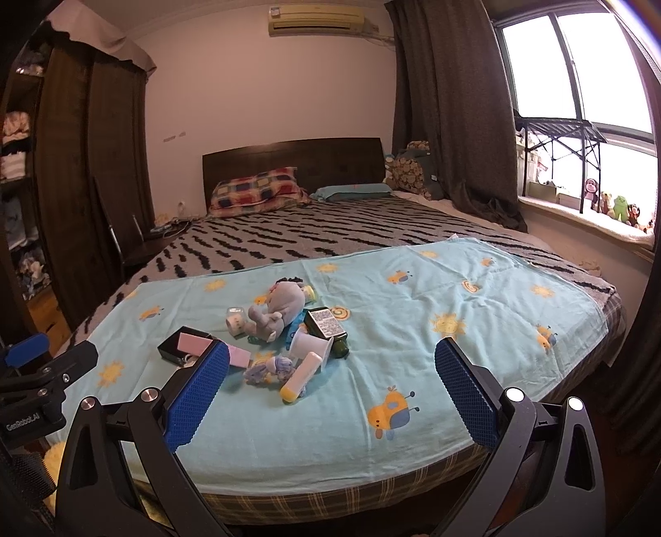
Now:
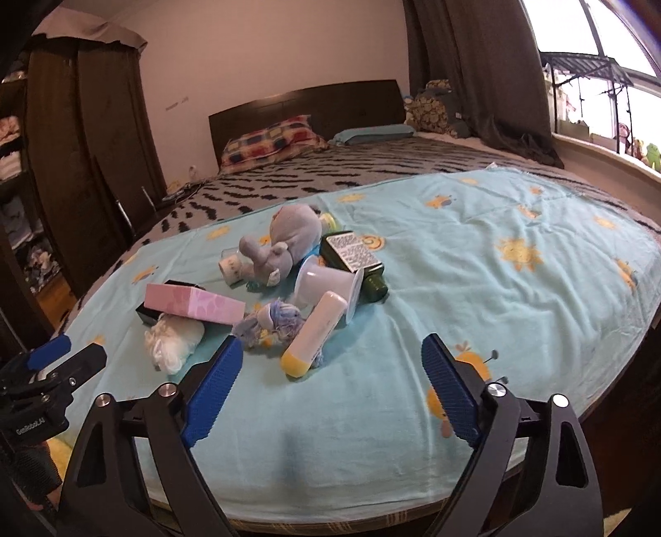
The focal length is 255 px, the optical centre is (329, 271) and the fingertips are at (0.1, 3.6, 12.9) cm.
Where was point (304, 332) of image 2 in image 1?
[295, 376]
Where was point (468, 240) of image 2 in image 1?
[411, 315]
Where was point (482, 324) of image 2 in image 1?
[407, 376]
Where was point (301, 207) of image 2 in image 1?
[292, 286]
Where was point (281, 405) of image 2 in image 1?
[279, 418]
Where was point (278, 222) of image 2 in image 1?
[275, 296]
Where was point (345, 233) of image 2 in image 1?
[322, 309]
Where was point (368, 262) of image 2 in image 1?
[337, 332]
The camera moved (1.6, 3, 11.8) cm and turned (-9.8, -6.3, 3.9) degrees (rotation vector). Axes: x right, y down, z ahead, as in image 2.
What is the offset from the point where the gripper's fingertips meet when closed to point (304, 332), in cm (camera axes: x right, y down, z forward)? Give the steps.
Match in image 1: (295, 376)
Lens distortion: too large to triangulate
Estimated depth ≈ 17.0 cm
Right of the camera = (x − centre x) × depth ÷ focal length = (304 − 329) × 17.0 ÷ 255 = -1.7 cm
Down from the camera = (y − centre y) × depth ÷ focal length = (332 − 271) × 17.0 ÷ 255 = 4.1 cm
Offset = (right, down, depth) − fingertips = (-1.7, 4.1, 17.0) − (0.1, 3.6, 12.9) = (-1.8, 0.5, 4.1) cm
If I closed now, would that point be between the fingertips? no
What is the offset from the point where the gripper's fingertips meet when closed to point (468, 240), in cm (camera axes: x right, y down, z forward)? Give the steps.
Match in image 1: (411, 315)
Lens distortion: too large to triangulate
Estimated depth ≈ 26.5 cm
Right of the camera ≈ 16.3 cm
Down from the camera ≈ -3.7 cm
Offset = (right, down, depth) − fingertips = (16.3, -3.7, 26.5) − (0.1, 3.6, 12.9) = (16.2, -7.3, 13.6) cm
If I closed now, would that point be between the fingertips? no
